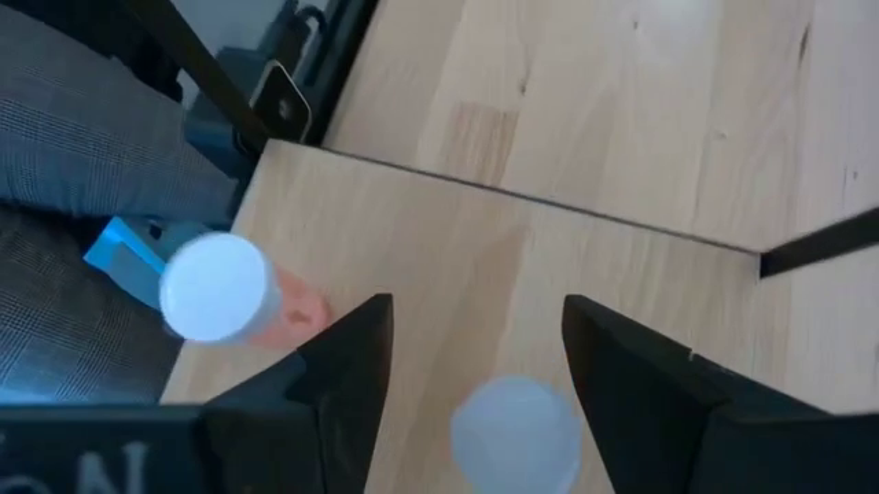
If I want the fingers aimed exactly at the white-capped bottle near (515, 428), how do I shift them without going forward?
Right: 0.5cm, down: 1.0cm.

Report the depth value at the white-capped bottle near (515, 428).
Approx. 9.0cm.

